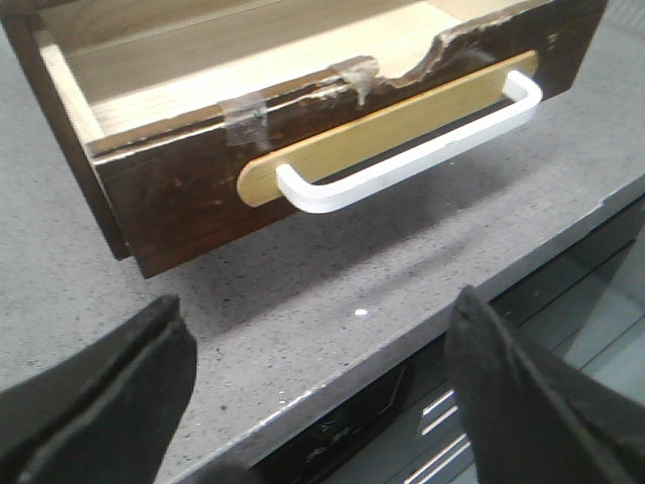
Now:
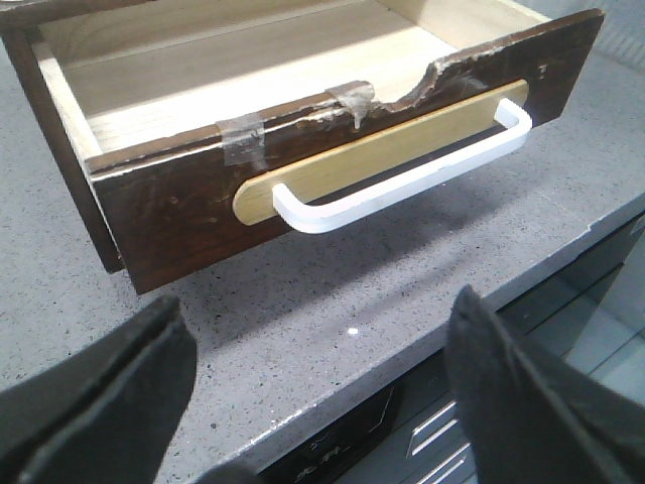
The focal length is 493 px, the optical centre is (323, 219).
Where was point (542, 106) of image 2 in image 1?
[552, 78]
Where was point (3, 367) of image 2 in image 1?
[15, 354]
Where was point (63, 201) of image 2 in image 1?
[70, 189]
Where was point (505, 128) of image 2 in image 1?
[513, 101]
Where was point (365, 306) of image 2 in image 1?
[373, 287]
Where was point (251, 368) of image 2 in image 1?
[260, 350]
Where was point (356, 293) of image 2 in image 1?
[364, 275]
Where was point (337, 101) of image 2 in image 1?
[340, 77]
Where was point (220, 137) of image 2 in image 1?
[222, 117]
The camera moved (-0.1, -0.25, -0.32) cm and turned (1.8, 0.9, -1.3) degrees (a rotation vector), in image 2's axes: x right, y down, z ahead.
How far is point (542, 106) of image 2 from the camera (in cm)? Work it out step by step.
In image 1: (552, 78)
Lens distortion: small
Corrected for the turn = (552, 78) rotated by (-1.8, -0.9, 1.3) degrees = (544, 101)
Disparity in y = 101 − 106 = -5 px, too small to triangulate
Estimated depth ≈ 33.0 cm
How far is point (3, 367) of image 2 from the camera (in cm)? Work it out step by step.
In image 1: (15, 354)
Lens distortion: small
Corrected for the turn = (15, 354) rotated by (-1.8, -0.9, 1.3) degrees = (-2, 365)
Disparity in x = -2 − 3 = -5 px, too small to triangulate
Estimated depth ≈ 34.4 cm
